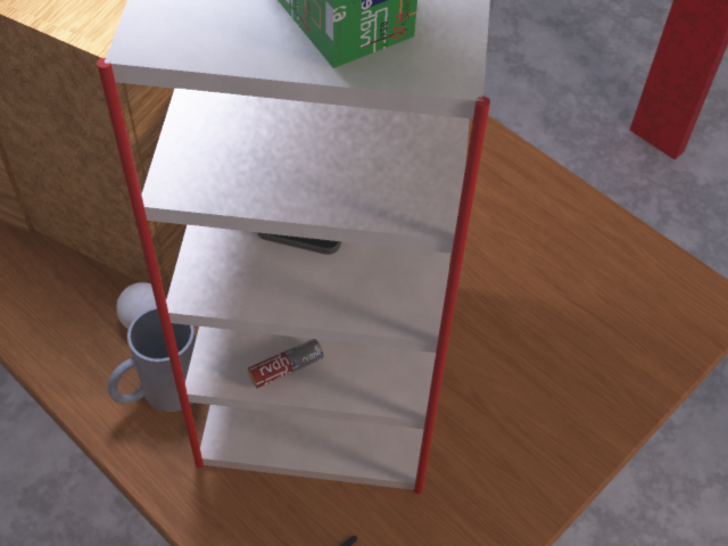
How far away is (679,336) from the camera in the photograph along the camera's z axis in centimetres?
120.2

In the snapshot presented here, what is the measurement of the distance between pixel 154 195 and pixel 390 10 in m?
0.23

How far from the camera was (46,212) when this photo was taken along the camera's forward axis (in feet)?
3.98

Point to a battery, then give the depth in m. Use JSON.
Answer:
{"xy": [286, 363], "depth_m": 0.967}

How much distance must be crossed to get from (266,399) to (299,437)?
0.14m

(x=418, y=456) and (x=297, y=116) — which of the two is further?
(x=418, y=456)

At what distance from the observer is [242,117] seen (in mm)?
797

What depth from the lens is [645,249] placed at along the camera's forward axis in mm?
1273

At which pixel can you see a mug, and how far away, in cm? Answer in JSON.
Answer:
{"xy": [154, 370], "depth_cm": 105.6}

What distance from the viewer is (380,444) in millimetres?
1095

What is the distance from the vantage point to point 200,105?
0.80m

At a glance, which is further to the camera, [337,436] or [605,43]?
[605,43]

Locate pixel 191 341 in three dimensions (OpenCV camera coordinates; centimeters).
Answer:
(-17.5, 7.0, 105.7)

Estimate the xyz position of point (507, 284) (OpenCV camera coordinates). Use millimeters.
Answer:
(171, 14, 1237)

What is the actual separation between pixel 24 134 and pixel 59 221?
0.14 m

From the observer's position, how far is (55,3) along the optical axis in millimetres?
964

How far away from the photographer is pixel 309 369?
3.237 feet

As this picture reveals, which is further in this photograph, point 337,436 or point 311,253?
point 337,436

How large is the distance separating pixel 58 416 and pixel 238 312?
367 mm
